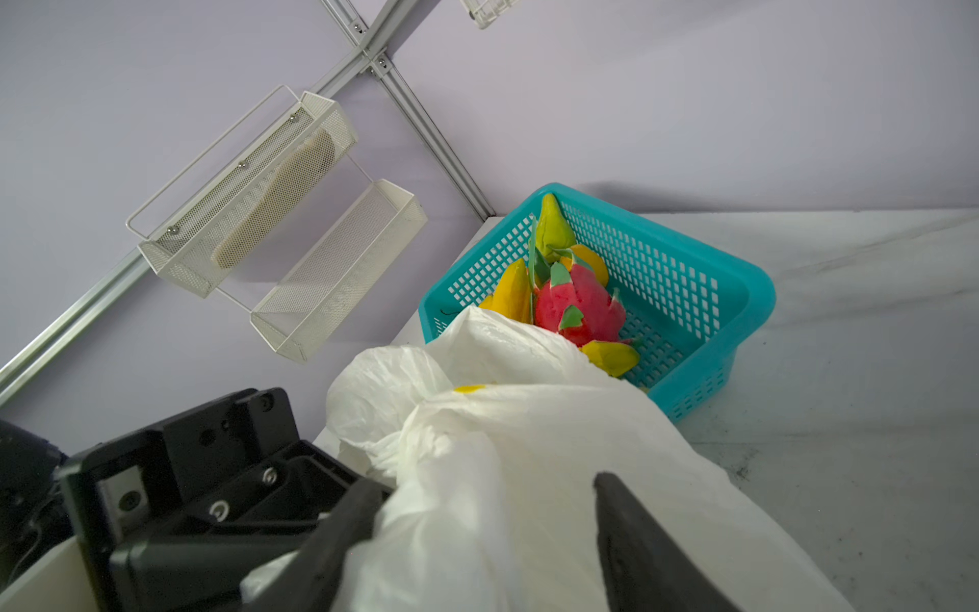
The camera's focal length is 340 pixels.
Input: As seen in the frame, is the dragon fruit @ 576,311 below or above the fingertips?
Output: Above.
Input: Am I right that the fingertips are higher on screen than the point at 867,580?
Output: Yes.
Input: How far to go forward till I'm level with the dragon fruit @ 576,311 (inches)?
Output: 8.2 in.
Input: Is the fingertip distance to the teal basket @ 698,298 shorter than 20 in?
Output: Yes.
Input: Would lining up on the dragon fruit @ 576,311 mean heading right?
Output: Yes.
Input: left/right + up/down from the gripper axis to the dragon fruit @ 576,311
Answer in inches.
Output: Right by 3.4 in and down by 2.5 in.
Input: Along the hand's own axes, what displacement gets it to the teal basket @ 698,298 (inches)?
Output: Right by 7.4 in, down by 1.8 in and forward by 7.7 in.
